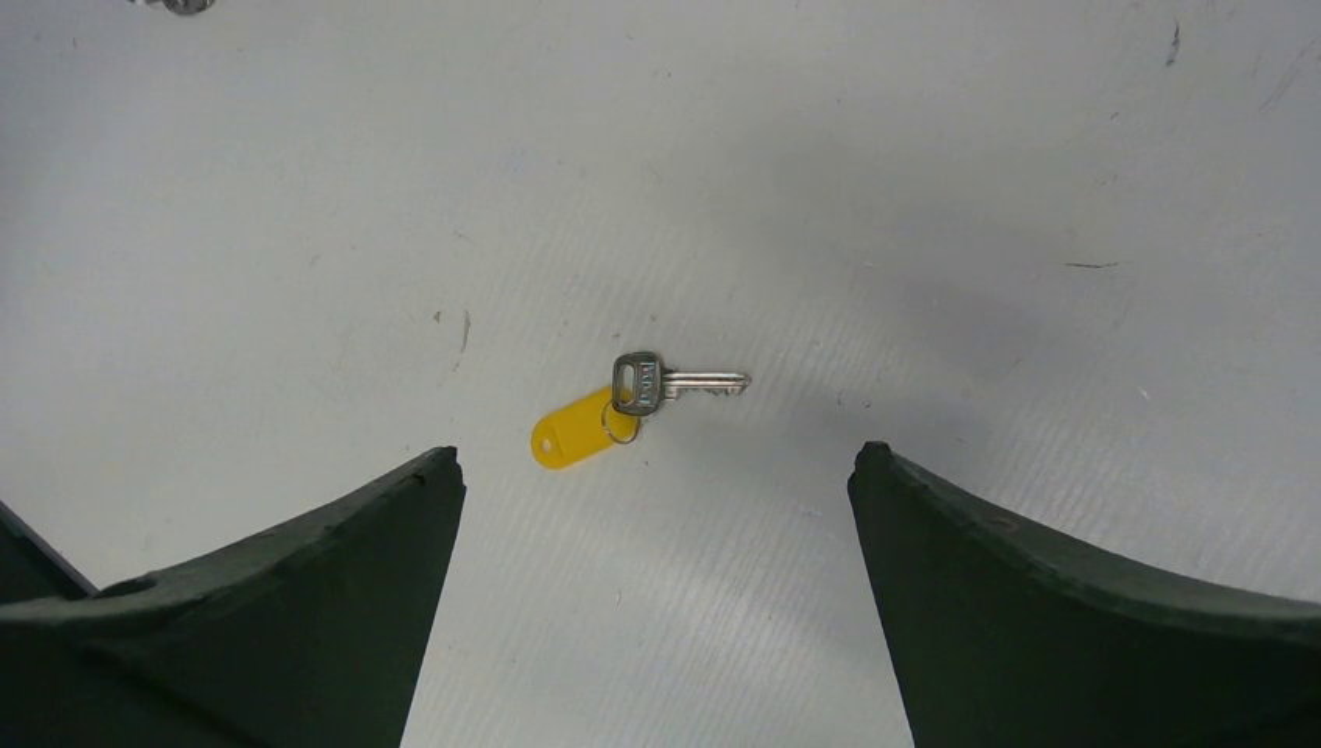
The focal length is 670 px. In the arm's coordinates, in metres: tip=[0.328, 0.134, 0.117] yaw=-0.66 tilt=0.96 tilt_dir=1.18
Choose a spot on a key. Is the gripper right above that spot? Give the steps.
Key: pixel (644, 382)
Where the gripper would land: (760, 435)
Offset right in the picture ~ -0.043 m
Offset up in the picture ~ 0.020 m
Picture right, in the arm's axes = (cos(yaw), sin(yaw)) = (cos(-0.66), sin(-0.66)) = (0.790, -0.613)
Picture up, in the arm's axes = (-sin(yaw), cos(yaw)) = (0.613, 0.790)
Move = offset right * picture right + offset up * picture up = -0.043 * (0.790, -0.613) + 0.020 * (0.613, 0.790) = (-0.022, 0.042) m
Target = tip + move = (0.328, 0.134) + (-0.022, 0.042) = (0.306, 0.176) m
Distance to move = sqrt((-0.022)**2 + 0.042**2) = 0.047 m
Lined up (within 0.02 m)? 0.047 >= 0.02, so no
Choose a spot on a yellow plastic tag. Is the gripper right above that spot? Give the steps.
Yellow plastic tag: pixel (584, 427)
Where the gripper would land: (760, 435)
Offset right in the picture ~ -0.069 m
Offset up in the picture ~ 0.002 m
Picture right, in the arm's axes = (cos(yaw), sin(yaw)) = (cos(-0.66), sin(-0.66)) = (0.790, -0.613)
Picture up, in the arm's axes = (-sin(yaw), cos(yaw)) = (0.613, 0.790)
Move = offset right * picture right + offset up * picture up = -0.069 * (0.790, -0.613) + 0.002 * (0.613, 0.790) = (-0.053, 0.044) m
Target = tip + move = (0.328, 0.134) + (-0.053, 0.044) = (0.275, 0.178) m
Distance to move = sqrt((-0.053)**2 + 0.044**2) = 0.069 m
Lined up (within 0.02 m)? 0.069 >= 0.02, so no
